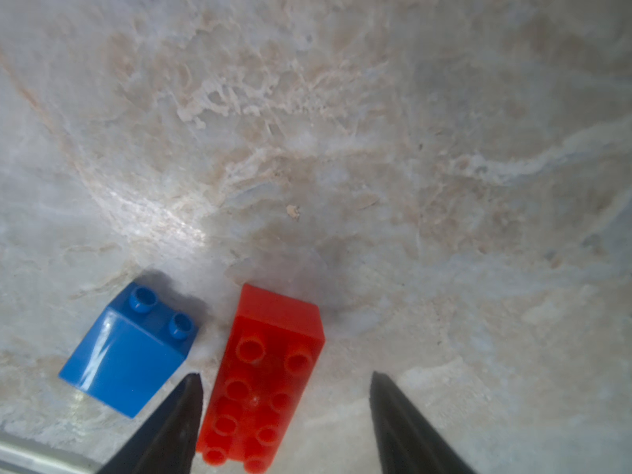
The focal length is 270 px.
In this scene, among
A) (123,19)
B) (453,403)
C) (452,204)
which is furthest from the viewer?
(453,403)

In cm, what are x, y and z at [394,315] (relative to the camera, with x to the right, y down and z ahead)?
(3.2, 3.1, 11.3)

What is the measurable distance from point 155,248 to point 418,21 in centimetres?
11.0

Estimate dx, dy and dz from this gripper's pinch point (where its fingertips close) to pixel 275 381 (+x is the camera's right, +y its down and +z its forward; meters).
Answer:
(-0.003, -0.004, -0.004)

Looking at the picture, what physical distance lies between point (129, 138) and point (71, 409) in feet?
0.395

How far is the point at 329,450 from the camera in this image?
135 mm

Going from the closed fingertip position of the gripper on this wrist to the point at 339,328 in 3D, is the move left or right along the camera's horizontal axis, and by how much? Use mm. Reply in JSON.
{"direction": "right", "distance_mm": 20}

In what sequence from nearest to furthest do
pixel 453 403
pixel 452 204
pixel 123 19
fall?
pixel 123 19 < pixel 452 204 < pixel 453 403

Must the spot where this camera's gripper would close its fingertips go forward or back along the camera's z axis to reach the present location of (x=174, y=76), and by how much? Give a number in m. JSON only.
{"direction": "back", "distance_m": 0.017}

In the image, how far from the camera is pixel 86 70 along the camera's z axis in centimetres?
7.3

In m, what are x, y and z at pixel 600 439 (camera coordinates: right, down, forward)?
(0.143, 0.096, 0.151)

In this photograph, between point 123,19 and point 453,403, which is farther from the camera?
point 453,403

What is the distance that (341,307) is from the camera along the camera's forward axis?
109 millimetres

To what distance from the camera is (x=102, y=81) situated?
0.243ft

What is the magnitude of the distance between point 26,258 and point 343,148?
12.1 centimetres

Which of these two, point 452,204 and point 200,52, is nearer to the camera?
point 200,52

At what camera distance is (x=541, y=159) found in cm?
10.0

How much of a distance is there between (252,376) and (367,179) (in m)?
0.074

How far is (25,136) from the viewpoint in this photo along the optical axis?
0.247ft

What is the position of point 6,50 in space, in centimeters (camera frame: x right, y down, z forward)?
(-9.1, -5.2, 6.8)

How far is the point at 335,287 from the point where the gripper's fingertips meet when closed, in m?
0.039

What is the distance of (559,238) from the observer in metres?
0.111

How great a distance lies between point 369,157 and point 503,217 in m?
0.055

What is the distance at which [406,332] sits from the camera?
11.7cm

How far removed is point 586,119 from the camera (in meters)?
0.097

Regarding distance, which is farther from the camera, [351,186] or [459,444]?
[459,444]
